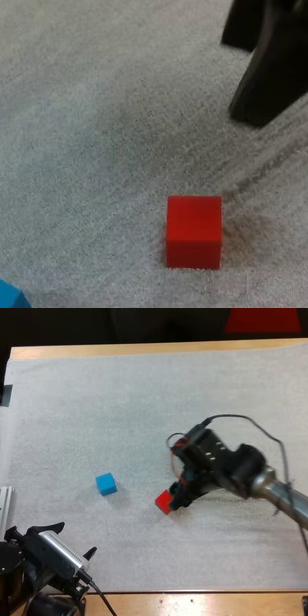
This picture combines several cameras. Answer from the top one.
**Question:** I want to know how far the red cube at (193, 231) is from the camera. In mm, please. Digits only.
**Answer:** 294

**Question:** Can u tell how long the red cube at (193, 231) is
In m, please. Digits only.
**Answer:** 0.042

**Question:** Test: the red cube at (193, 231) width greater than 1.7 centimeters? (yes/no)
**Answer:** yes

